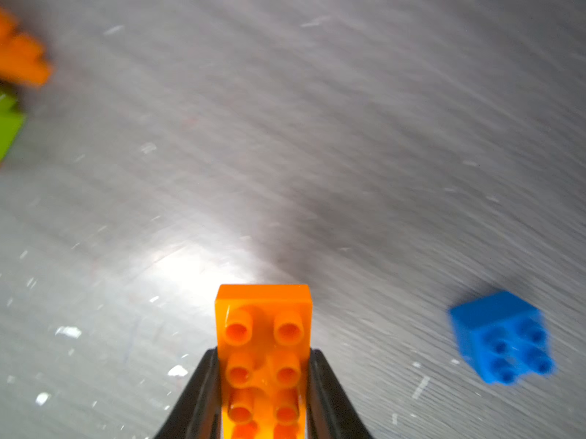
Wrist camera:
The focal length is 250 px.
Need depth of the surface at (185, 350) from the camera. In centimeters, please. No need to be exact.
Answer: about 15 cm
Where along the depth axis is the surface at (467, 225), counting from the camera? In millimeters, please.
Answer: about 133 mm
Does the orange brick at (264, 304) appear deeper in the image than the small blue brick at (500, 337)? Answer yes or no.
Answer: no
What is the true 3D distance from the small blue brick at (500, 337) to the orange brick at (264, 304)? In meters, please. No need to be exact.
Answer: about 0.12 m
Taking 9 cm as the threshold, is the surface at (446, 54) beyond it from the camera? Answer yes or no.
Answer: yes
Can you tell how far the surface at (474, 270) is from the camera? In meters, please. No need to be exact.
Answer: about 0.14 m
